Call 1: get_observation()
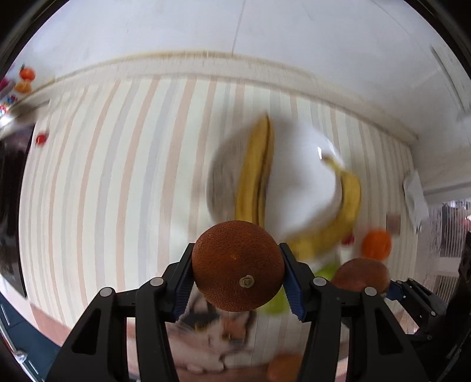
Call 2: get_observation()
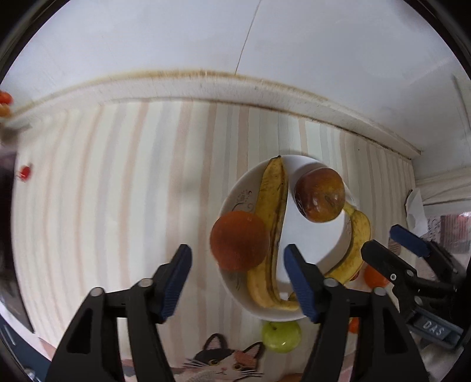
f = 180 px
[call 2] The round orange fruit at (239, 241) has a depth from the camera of 6 inches.
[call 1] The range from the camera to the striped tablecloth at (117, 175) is 8 inches.
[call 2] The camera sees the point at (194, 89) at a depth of 9 inches.
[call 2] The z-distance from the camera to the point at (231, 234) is 6 inches.
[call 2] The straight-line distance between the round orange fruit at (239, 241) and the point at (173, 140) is 6 inches.
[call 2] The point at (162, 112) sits 9 inches from the camera.
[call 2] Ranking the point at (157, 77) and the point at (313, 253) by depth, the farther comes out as the point at (313, 253).
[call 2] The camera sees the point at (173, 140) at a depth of 9 inches.
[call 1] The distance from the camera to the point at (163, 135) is 9 inches.
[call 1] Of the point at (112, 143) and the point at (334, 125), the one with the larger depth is the point at (334, 125).
